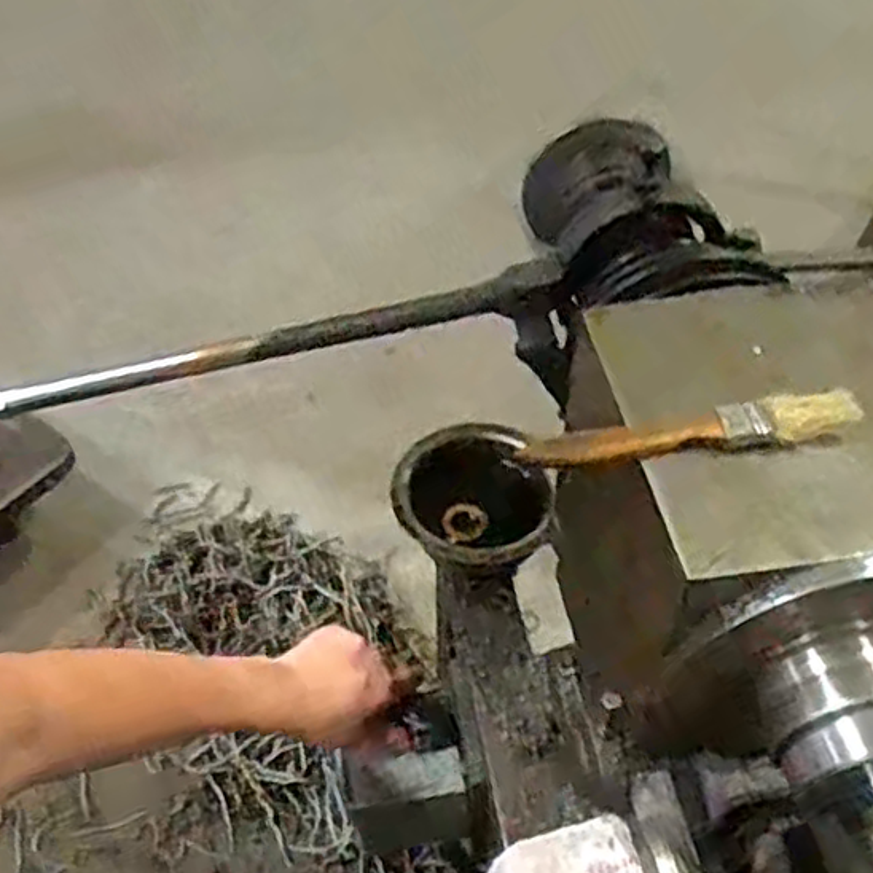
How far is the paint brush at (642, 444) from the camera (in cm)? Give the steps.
Opposite edges: (517, 448), (865, 413)
Physical span parallel to the image plane ≈ 15.5 cm
Span in pixels = √((865 - 517)² + (448 - 413)²) = 350 px
Focal length ≈ 960 px
Depth = focal length × physical span / span in pixels = 960 × 15.5 / 350 = 42.5 cm
